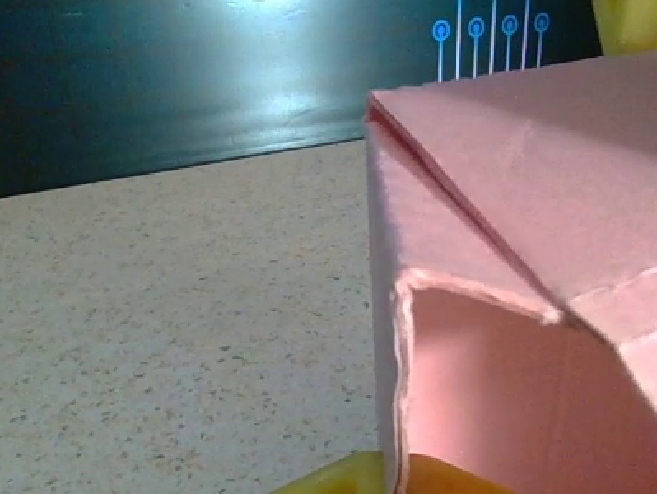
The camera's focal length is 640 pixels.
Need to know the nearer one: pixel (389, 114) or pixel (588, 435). Of pixel (389, 114) and pixel (588, 435), the shallower in depth is pixel (389, 114).
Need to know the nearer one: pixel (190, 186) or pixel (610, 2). Of pixel (190, 186) and pixel (610, 2), the shallower in depth is pixel (610, 2).
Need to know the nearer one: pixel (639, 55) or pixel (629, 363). Of pixel (639, 55) and pixel (629, 363), the shallower in depth is pixel (629, 363).
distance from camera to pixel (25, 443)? From the viewpoint of this photo, pixel (25, 443) is 244 mm away.
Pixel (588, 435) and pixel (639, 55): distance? Going straight from pixel (588, 435) to pixel (639, 55) covers 72 mm.
